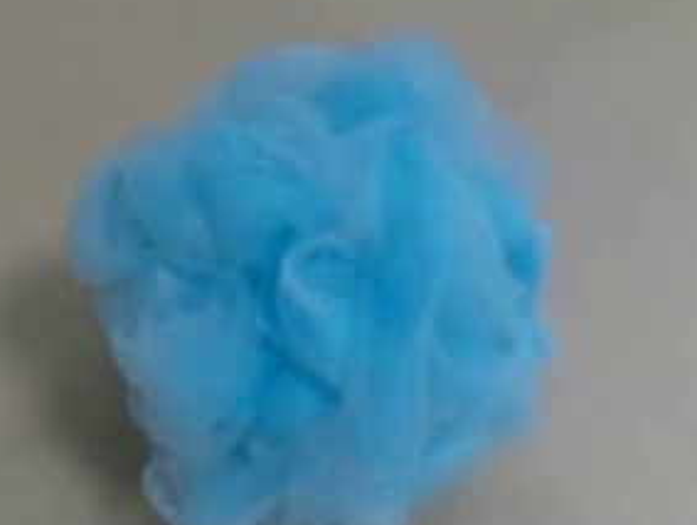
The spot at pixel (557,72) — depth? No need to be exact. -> ~0.56 metres
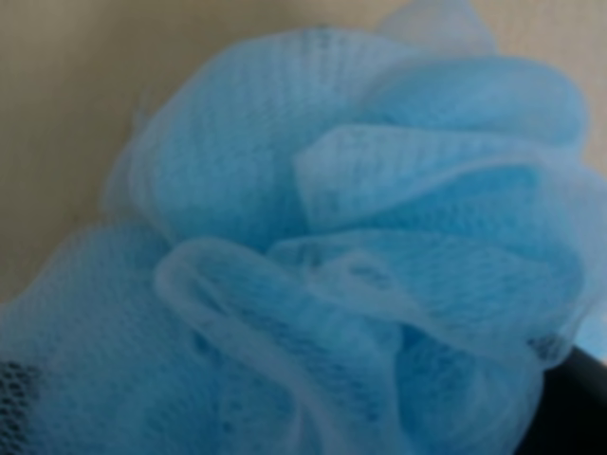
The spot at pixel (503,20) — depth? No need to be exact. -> ~0.19 metres
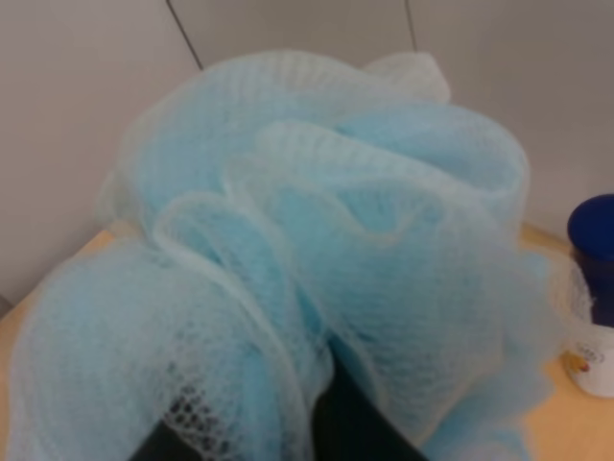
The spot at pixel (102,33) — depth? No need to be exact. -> ~0.67 metres
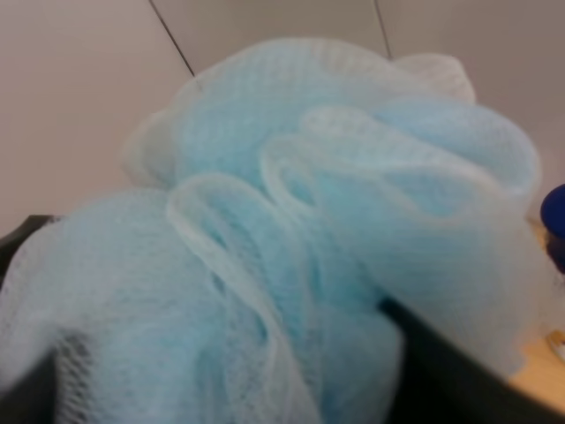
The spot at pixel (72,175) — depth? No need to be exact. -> ~0.68 metres
